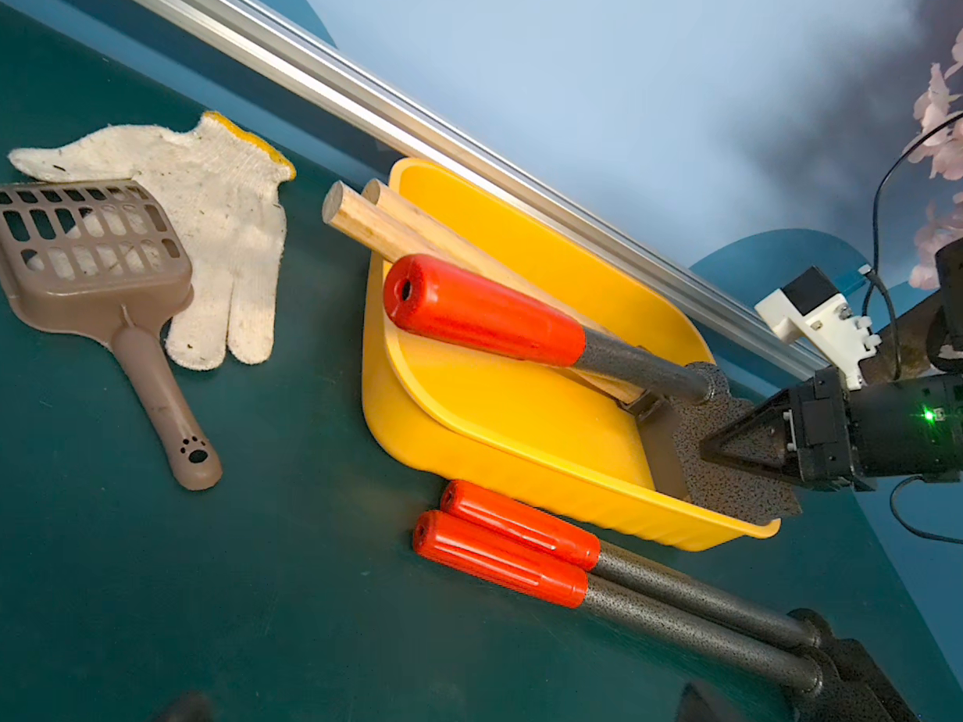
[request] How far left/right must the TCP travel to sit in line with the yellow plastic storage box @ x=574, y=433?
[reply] Right by 0.109 meters
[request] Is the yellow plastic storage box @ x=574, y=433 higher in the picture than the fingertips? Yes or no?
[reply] Yes
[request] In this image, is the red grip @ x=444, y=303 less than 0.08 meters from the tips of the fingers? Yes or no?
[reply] No
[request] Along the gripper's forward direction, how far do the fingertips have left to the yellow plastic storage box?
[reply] 0.311 meters
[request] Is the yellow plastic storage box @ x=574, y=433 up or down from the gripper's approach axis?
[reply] Down
